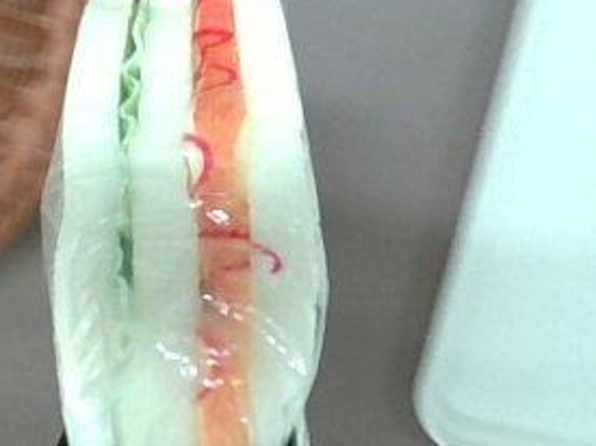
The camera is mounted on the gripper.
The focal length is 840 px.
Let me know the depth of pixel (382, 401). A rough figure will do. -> 0.42 meters.
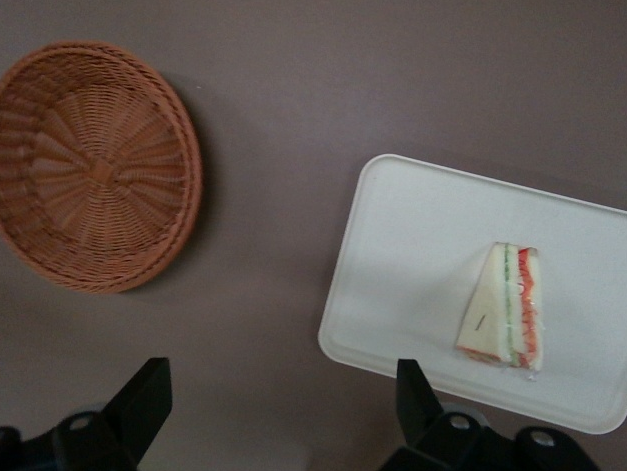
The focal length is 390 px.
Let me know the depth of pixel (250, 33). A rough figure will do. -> 0.46 meters.
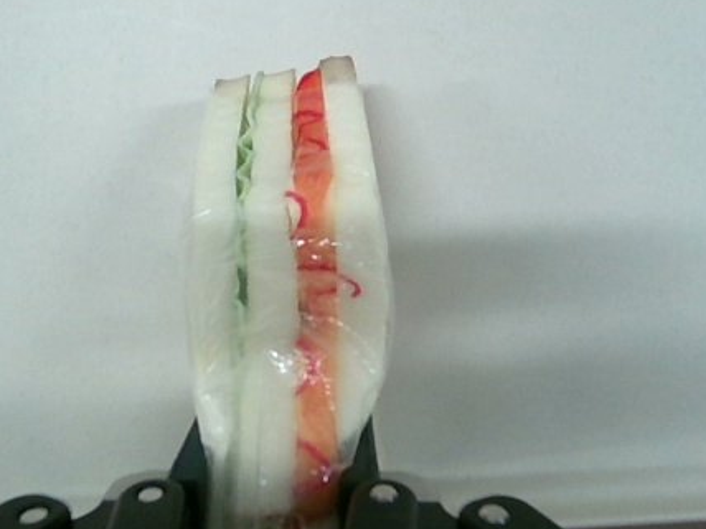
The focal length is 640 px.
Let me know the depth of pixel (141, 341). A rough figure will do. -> 0.25 meters.
